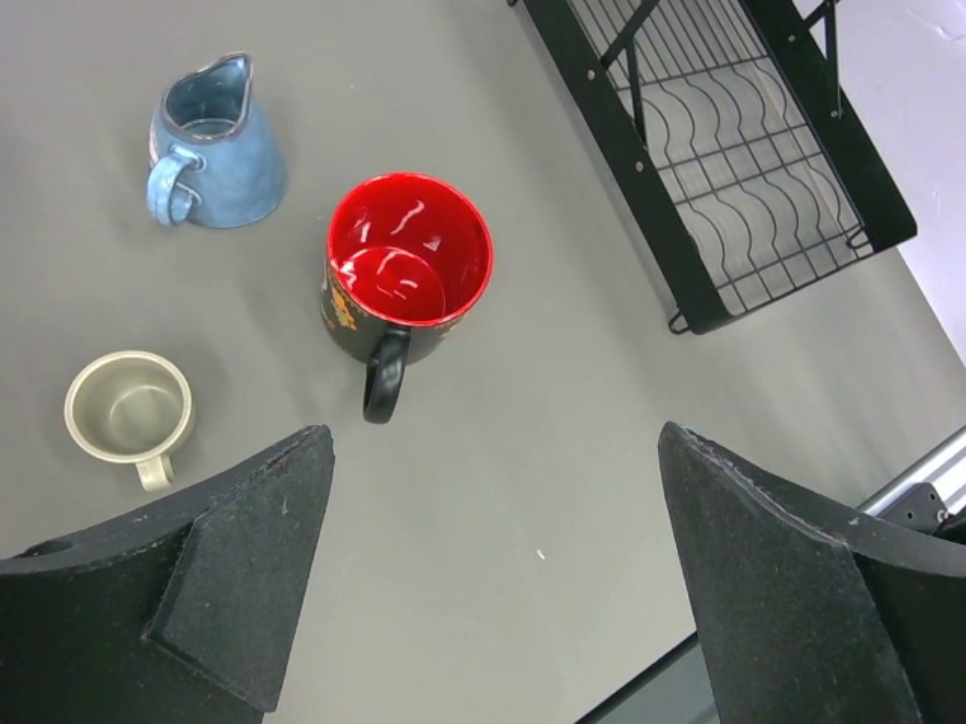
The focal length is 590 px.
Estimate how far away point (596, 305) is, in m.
0.528
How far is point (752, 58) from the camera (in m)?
0.668
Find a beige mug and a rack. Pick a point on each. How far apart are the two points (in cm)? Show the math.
Beige mug: pixel (129, 408), depth ≈ 39.1 cm
Rack: pixel (752, 177), depth ≈ 62.3 cm
Gap in the image plane ≈ 56.9 cm
Depth gap = 62.3 − 39.1 = 23.2 cm
Straight-line distance = √(gap in the image plane² + depth gap²) = √(56.9² + 23.2²) = 61.4 cm
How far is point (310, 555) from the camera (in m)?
0.132
